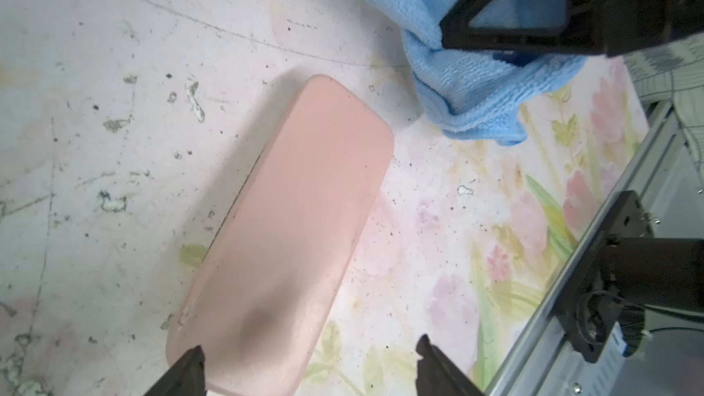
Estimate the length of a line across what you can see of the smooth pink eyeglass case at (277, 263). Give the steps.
Physical size ≈ 16.1 cm
Opposite edges: (217, 392), (357, 97)
Size in pixels = √((357 - 217)² + (392 - 97)²) = 327 px
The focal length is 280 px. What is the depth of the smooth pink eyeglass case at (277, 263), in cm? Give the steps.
Depth = focal length · physical size / size in pixels = 280 · 16.1 / 327 = 13.8 cm
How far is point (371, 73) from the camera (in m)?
0.207
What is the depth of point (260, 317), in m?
0.135
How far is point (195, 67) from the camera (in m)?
0.159
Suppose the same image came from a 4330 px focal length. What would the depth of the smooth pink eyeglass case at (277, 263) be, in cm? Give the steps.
Depth = focal length · physical size / size in pixels = 4330 · 16.1 / 327 = 213.2 cm
